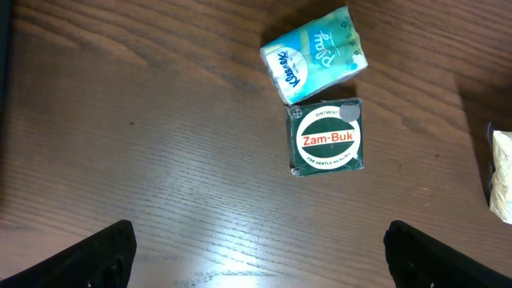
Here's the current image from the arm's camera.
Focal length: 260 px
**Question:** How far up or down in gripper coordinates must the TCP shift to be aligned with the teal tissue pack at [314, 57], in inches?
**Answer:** up by 2

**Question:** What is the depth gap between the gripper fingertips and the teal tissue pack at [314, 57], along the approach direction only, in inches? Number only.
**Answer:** 6

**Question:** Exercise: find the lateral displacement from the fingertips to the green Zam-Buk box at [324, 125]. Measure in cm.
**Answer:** right by 6

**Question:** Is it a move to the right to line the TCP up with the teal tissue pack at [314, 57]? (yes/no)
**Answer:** Yes

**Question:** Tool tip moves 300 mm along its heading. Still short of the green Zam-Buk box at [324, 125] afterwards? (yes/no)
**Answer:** No

